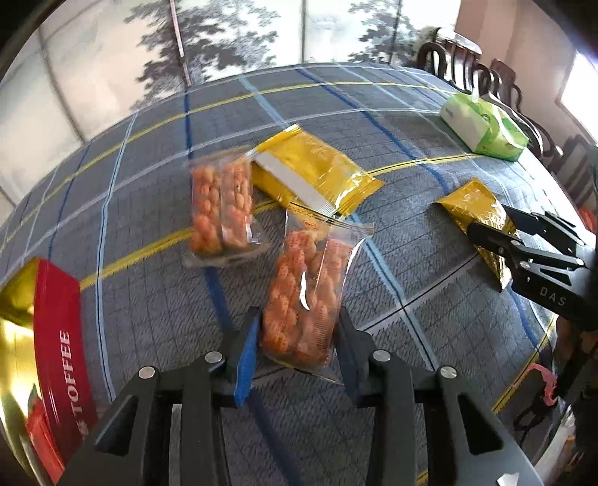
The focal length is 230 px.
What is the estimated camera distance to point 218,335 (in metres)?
0.120

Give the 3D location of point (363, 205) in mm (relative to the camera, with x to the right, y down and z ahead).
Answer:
(49, -36, 165)

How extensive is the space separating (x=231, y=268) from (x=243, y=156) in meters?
0.088

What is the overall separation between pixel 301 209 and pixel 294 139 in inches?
2.63

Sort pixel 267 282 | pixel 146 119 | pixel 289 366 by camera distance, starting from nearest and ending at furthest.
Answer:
pixel 289 366, pixel 267 282, pixel 146 119

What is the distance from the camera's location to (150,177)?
0.610 feet

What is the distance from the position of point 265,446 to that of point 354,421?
0.164 ft

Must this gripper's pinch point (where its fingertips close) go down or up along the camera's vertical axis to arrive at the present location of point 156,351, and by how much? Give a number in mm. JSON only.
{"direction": "down", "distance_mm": 25}

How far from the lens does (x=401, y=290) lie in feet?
0.439

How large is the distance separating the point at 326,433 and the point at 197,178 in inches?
7.20

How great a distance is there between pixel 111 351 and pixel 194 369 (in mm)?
105

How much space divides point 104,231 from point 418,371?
0.249m

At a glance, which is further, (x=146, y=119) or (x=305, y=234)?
(x=146, y=119)

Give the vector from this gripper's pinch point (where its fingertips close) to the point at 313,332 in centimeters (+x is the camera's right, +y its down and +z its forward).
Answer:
(0.7, 0.1, -2.9)

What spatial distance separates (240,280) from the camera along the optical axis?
0.137 meters

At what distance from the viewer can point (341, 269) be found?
0.372 ft

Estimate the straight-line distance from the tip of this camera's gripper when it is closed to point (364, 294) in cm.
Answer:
4.1

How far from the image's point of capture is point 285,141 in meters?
0.169

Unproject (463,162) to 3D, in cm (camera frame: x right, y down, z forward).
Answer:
(19.4, -10.7, 20.4)

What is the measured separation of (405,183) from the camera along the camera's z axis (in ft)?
0.587

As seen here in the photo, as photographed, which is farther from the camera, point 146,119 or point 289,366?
point 146,119

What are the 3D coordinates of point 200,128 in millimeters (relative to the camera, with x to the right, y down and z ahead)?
(-116, -149, 226)

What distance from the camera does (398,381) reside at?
2.44 inches

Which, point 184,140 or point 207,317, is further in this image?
point 184,140

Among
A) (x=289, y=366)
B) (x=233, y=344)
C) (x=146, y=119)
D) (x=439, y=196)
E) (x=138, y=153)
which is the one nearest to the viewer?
(x=233, y=344)

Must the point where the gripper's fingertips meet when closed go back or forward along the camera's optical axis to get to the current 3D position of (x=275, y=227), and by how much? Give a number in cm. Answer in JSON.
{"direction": "forward", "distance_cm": 2.5}

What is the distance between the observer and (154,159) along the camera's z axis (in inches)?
7.90
